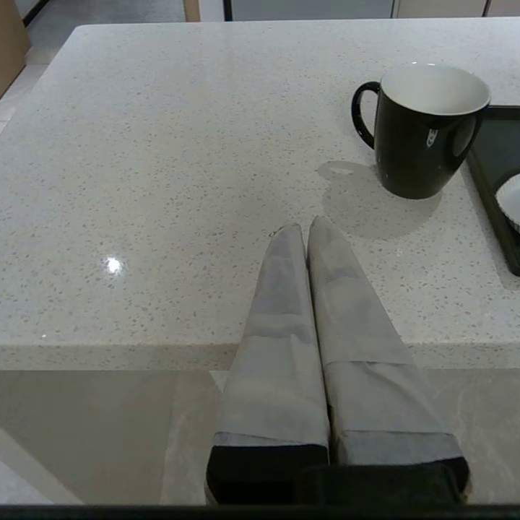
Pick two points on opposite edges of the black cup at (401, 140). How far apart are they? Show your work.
Physical size ≈ 11.5 cm
Endpoints: (381, 182), (439, 65)
Size in pixels = √((439 - 381)² + (182 - 65)²) = 131 px
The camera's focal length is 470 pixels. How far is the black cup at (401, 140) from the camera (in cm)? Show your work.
Depth = focal length · physical size / size in pixels = 470 · 11.5 / 131 = 41.3 cm
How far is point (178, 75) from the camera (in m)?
0.633
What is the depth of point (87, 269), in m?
0.400
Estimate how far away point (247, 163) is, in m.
0.495
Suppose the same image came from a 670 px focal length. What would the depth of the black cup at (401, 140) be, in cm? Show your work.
Depth = focal length · physical size / size in pixels = 670 · 11.5 / 131 = 58.8 cm
